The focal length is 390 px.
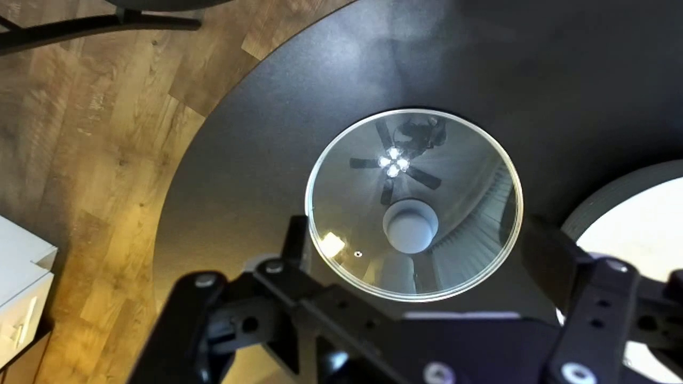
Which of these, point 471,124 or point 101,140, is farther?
point 101,140

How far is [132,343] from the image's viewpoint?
1.891 metres

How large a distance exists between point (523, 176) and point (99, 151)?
5.008 ft

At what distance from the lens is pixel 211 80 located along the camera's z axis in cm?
130.1

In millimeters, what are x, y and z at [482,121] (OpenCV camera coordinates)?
(157, -82, 444)

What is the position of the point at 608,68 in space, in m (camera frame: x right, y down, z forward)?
(0.271, -0.129, 0.402)

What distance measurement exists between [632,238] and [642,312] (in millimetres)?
402

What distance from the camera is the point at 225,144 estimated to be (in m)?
0.511

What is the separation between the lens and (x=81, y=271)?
1745mm

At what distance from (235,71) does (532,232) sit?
1270 mm

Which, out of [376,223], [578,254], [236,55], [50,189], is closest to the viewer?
[578,254]

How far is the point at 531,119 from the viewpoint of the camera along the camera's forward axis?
0.434 meters

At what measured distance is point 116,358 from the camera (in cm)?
194.9

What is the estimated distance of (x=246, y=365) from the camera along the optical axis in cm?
67.2

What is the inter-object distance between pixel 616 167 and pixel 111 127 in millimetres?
1531

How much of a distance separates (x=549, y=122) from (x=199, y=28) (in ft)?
3.748

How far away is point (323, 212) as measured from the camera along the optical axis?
52.3 cm

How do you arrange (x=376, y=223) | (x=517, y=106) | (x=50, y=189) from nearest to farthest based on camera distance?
(x=517, y=106) → (x=376, y=223) → (x=50, y=189)

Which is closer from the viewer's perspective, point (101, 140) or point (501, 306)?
point (501, 306)

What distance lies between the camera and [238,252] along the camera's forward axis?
57.7 centimetres

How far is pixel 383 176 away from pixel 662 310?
38.5cm

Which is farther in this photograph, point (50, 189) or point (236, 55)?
point (50, 189)

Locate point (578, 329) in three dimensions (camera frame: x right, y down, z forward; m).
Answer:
(0.049, 0.029, 0.082)
